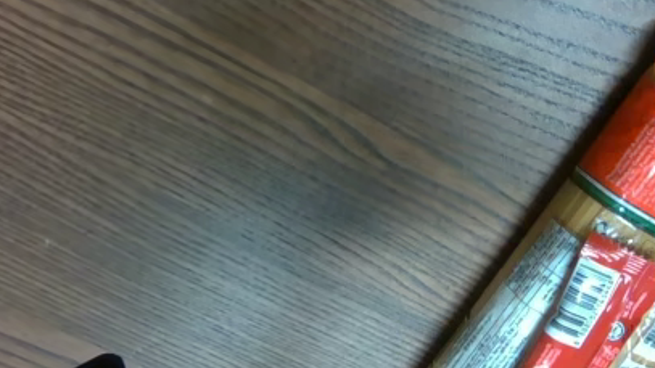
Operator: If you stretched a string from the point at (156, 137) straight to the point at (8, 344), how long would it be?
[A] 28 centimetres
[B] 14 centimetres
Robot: B
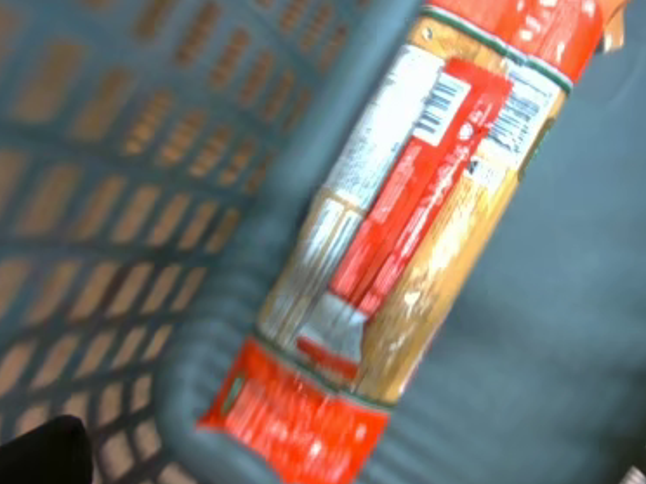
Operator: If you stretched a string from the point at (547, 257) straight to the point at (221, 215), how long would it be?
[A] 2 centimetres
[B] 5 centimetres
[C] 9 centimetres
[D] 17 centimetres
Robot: D
